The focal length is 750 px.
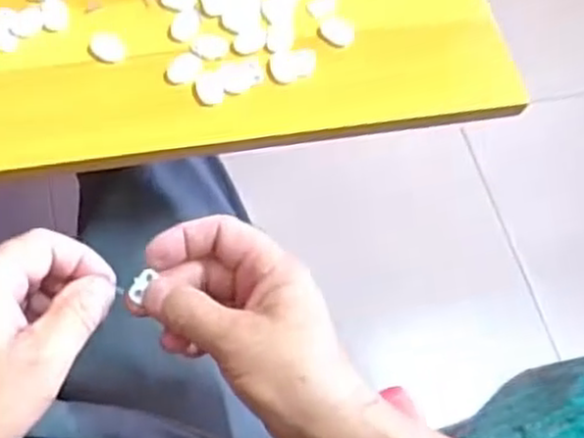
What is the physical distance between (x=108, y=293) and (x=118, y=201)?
20.2cm

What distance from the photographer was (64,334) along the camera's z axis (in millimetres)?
334

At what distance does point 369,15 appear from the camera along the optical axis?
0.528m

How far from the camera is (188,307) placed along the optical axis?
367 mm

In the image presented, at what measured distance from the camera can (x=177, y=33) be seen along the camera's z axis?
497mm

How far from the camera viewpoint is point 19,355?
0.320 metres

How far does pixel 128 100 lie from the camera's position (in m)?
0.482

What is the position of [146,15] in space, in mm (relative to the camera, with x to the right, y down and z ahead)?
(-99, -138, 503)

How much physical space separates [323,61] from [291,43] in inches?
0.97

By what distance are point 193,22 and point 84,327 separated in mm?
245

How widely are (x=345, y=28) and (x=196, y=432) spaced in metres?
0.285

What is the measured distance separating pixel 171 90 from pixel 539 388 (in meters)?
0.477

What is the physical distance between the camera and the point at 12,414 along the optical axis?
316 mm

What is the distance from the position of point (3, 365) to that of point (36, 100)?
0.220 m

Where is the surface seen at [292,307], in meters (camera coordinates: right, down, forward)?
(0.000, 0.043, 0.363)

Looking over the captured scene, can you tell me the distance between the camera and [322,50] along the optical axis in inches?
20.13

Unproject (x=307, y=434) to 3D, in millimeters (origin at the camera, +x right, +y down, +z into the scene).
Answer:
(7, 100, 346)

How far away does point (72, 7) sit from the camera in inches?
19.59
